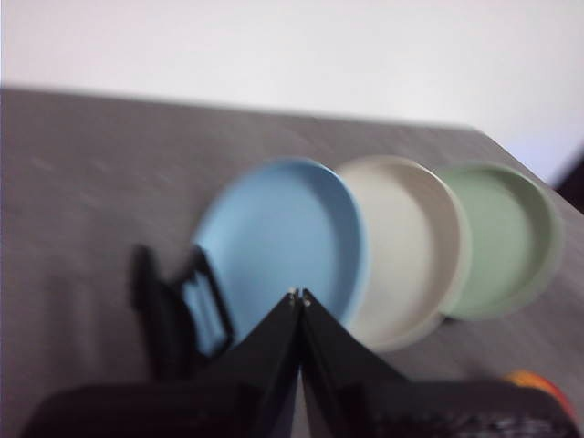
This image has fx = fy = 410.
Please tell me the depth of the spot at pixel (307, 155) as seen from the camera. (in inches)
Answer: The depth is 28.6 inches.
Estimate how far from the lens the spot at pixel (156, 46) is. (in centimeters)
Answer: It's about 65.7 centimeters away.
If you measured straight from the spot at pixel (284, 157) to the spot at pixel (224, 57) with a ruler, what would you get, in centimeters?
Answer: Best guess: 20.1 centimeters.
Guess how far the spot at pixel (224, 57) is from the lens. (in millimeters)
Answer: Roughly 714 millimeters.
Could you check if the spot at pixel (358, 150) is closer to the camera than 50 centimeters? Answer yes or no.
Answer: No
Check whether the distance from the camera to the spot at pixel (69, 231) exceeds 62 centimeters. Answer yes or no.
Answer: No
